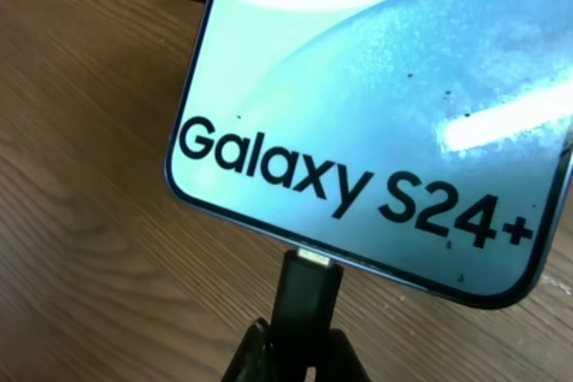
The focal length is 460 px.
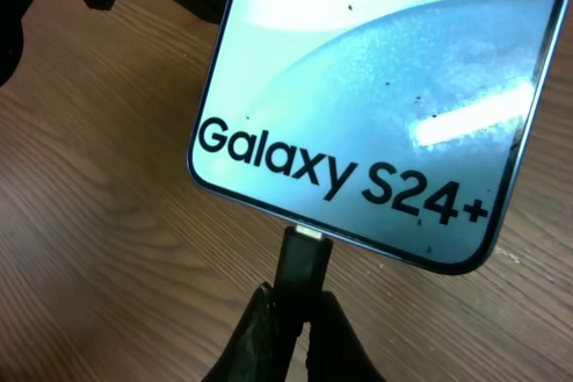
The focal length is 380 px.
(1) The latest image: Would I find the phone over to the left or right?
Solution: Right
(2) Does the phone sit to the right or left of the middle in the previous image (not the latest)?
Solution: Right
